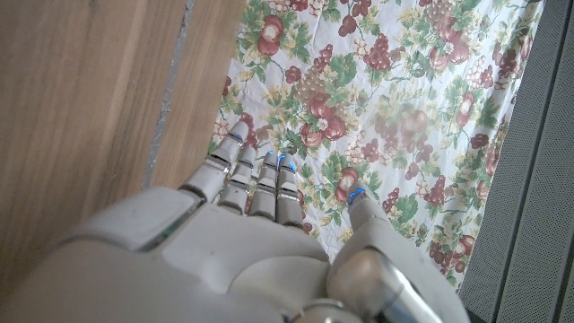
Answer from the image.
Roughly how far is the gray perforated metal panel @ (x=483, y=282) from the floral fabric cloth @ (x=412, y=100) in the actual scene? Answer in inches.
47.6 in
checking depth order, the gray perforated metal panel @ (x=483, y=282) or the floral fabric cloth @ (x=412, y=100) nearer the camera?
the floral fabric cloth
